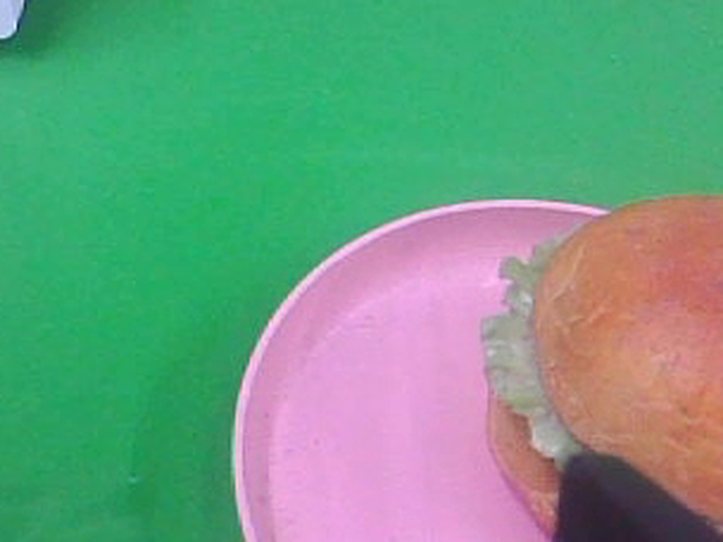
### depth from camera for the burger at pixel 721,357
Give it in centimeters.
31.3 centimeters

### Which one is closer up, the pink round plate at pixel 386,514 or the surface at 595,32?
The pink round plate at pixel 386,514

### Which is the closer of the two, the surface at 581,72 or the surface at 317,471?
The surface at 317,471

### Compute the depth of the surface at 581,462 in camera coordinates. Give it in centimeters.
12.2 centimeters

